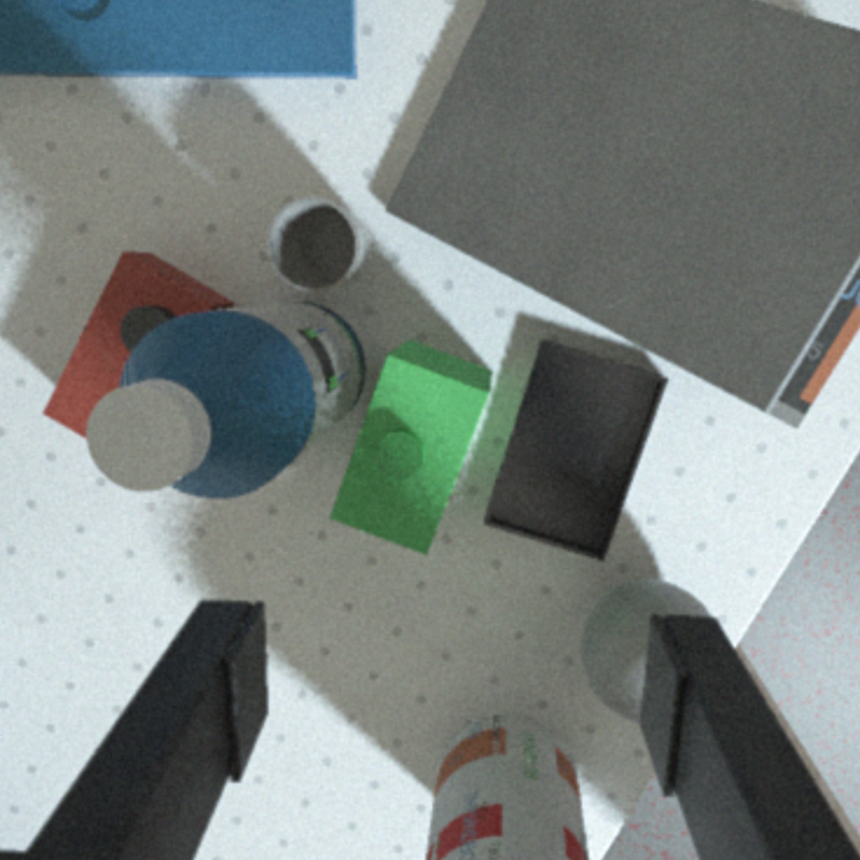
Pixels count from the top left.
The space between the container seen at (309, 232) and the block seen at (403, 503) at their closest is 36 mm.
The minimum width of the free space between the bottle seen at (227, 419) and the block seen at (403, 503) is 13 mm.
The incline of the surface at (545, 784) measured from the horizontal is 90 degrees.
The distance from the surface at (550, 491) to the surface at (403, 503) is 95 mm.
